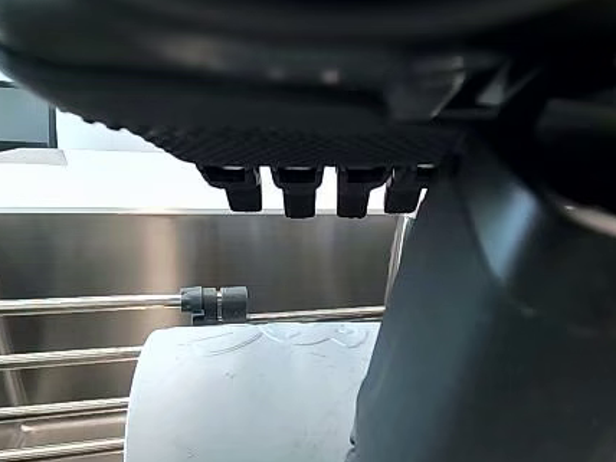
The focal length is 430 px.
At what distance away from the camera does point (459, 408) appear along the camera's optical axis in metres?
0.053

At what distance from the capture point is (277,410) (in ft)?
0.414

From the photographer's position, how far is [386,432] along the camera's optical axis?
0.066 m

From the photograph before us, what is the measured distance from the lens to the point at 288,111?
0.054 meters

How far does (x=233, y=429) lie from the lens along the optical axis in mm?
123

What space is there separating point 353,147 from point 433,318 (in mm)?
27

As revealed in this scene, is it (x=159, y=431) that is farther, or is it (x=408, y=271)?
(x=159, y=431)

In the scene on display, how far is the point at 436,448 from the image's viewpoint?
0.187ft

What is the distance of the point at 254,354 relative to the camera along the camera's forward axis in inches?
5.50

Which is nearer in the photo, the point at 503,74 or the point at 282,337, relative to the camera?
the point at 503,74

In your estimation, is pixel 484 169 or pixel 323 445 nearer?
pixel 484 169

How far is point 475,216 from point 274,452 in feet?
0.334

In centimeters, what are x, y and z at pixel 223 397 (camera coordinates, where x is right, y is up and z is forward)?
(-2.6, -5.2, 12.8)

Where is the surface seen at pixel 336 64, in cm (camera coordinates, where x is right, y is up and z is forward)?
(0.3, 1.8, 4.9)

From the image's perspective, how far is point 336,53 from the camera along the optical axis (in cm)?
4.8

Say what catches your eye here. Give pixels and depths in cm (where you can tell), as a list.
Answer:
- wire rack (212, 302)
- cup (239, 436): 12.2 cm

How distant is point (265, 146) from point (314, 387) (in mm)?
90
